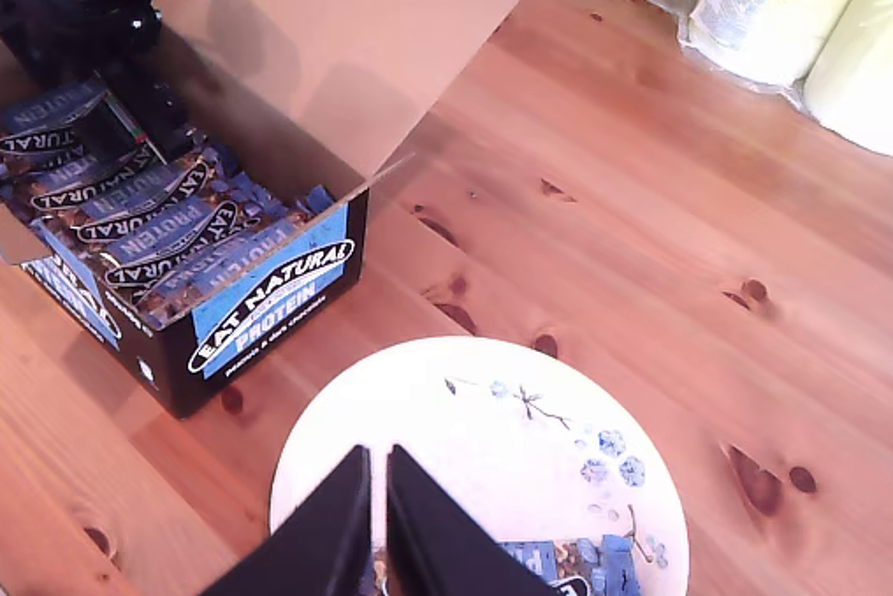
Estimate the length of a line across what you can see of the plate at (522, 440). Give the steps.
True size ≈ 18.8 cm
Opposite edges: (302, 413), (683, 513)
Apparent size = sqrt((683 - 302)^2 + (513 - 413)^2) = 394 px
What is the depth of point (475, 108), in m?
0.601
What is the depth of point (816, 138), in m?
0.604
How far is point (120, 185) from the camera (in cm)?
49.9
